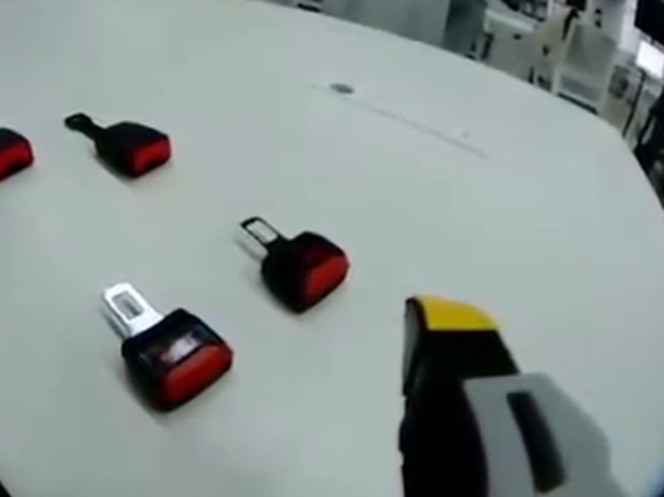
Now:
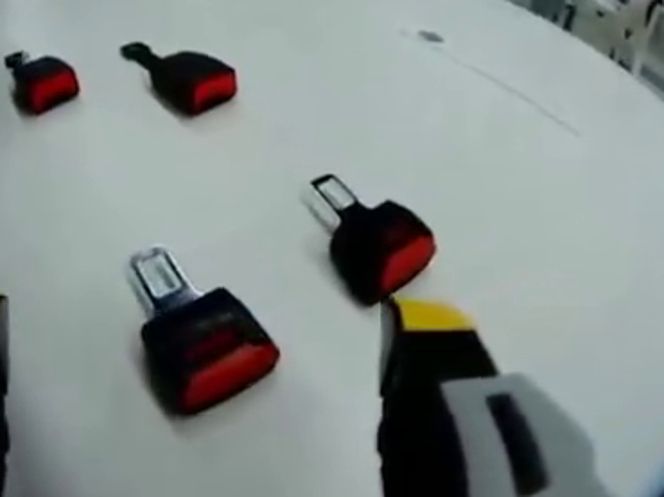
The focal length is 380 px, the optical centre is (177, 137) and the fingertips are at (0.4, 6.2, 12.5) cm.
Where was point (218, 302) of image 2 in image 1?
[179, 319]
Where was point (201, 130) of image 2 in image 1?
[143, 188]
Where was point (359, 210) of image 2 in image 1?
[282, 242]
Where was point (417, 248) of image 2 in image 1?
[332, 265]
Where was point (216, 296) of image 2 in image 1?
[176, 315]
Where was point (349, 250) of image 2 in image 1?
[276, 273]
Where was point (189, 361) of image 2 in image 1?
[164, 366]
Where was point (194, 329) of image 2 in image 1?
[164, 341]
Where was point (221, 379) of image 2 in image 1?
[191, 378]
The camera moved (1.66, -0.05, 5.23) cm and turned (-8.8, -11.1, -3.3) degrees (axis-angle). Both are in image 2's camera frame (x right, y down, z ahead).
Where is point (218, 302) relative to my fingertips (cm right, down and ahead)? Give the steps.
Match in image 1: (179, 319)
Lens distortion: too large to triangulate
Depth ≈ 15.7 cm
Right of the camera ≈ 1.8 cm
Down from the camera ≈ 7.3 cm
Offset = (right, down, depth) - fingertips = (1.8, 7.3, 15.7) - (0.4, 6.2, 12.5) = (1.4, 1.1, 3.2) cm
Is that point where the fingertips would close? no
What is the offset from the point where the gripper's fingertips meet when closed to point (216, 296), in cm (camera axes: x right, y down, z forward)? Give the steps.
Match in image 1: (176, 315)
Lens distortion: too large to triangulate
Depth ≈ 16.0 cm
Right of the camera ≈ 1.7 cm
Down from the camera ≈ 7.2 cm
Offset = (right, down, depth) - fingertips = (1.7, 7.2, 16.0) - (0.4, 6.2, 12.5) = (1.3, 1.0, 3.5) cm
Is that point where the fingertips would close? no
